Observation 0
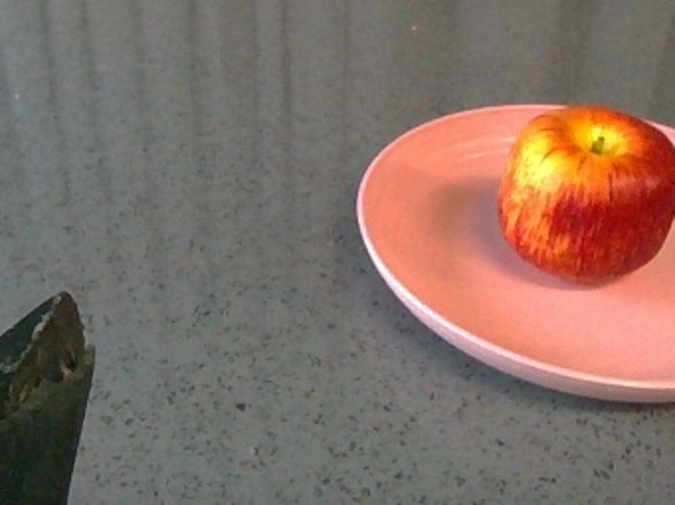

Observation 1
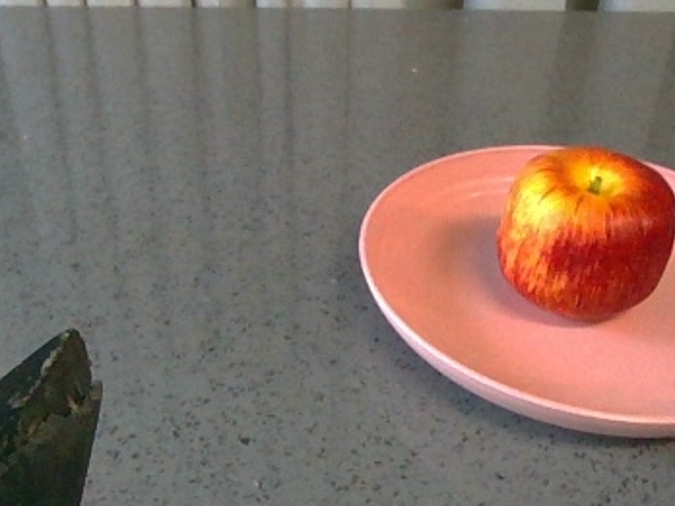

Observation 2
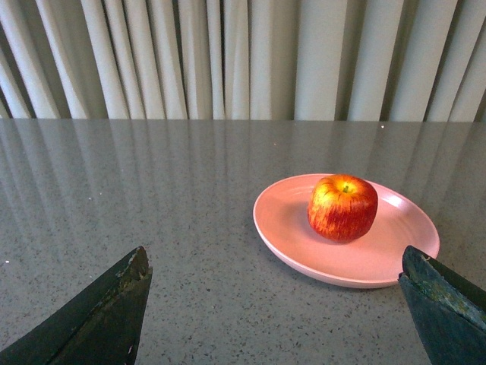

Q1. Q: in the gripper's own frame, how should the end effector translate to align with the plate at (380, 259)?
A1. Right by 0.131 m, down by 0.147 m.

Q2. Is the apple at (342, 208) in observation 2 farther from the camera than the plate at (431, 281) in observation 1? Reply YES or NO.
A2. NO.

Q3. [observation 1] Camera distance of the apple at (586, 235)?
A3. Roughly 0.294 m.

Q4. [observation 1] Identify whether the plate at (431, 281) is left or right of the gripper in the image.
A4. Right.

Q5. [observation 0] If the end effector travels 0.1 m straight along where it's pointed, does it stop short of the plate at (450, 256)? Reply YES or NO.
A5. YES.

